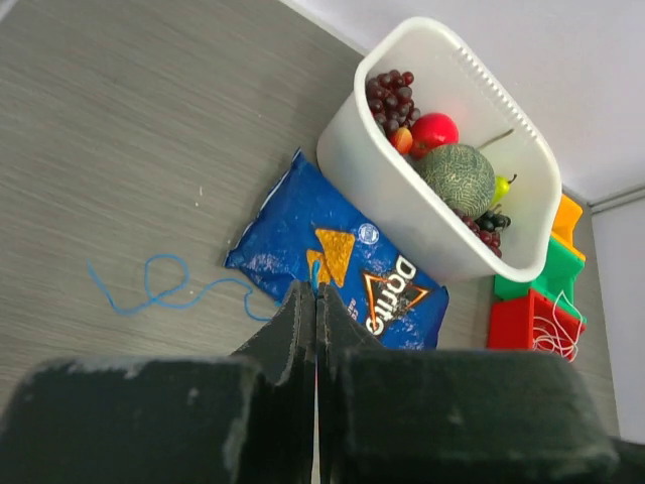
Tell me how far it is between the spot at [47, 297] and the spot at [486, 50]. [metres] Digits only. 0.727
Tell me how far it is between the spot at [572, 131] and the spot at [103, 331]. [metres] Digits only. 0.890
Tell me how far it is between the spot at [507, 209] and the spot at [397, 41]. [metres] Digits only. 0.309
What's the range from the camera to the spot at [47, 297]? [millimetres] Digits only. 353
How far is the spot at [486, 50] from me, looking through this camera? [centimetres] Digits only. 67.5
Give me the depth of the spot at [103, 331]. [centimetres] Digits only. 36.7
